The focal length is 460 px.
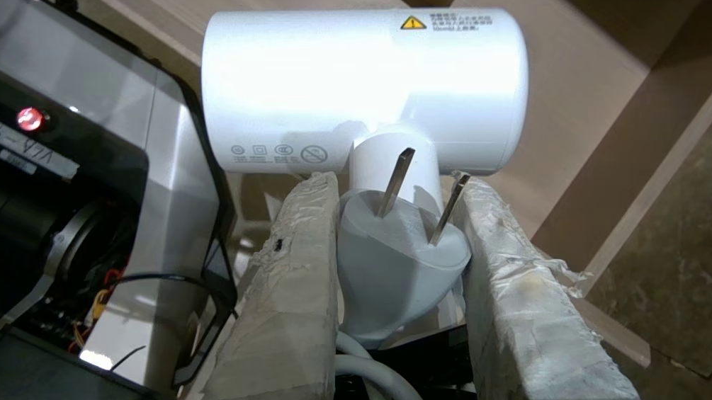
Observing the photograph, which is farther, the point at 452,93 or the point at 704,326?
the point at 704,326

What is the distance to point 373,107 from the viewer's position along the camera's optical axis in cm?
16.5

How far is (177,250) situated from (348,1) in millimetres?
329

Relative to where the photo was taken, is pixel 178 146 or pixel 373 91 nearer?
pixel 373 91

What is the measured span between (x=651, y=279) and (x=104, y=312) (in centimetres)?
61.0

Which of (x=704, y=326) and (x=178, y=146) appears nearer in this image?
(x=704, y=326)

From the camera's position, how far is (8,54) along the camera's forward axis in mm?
479

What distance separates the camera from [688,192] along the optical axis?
524 mm

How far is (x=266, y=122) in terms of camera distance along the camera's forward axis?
16.8cm

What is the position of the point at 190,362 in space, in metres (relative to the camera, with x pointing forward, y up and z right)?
(0.563, -0.203, -0.206)

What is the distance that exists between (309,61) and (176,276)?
16.62 inches

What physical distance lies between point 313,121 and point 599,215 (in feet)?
1.297

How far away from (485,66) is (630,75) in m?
0.466

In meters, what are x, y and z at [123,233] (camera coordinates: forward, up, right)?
(0.572, -0.042, -0.291)

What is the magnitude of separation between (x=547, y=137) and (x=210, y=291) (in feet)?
1.421

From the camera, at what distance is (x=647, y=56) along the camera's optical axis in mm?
530

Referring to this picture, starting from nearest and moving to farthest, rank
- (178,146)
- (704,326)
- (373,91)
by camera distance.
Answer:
(373,91), (704,326), (178,146)

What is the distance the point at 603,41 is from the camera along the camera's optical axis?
52.4 cm

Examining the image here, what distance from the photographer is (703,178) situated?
1.710ft

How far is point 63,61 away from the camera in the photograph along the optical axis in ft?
1.589

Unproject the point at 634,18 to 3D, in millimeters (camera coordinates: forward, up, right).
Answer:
(524, 205, 315)

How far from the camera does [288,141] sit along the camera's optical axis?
172 millimetres

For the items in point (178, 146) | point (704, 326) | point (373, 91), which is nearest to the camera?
point (373, 91)
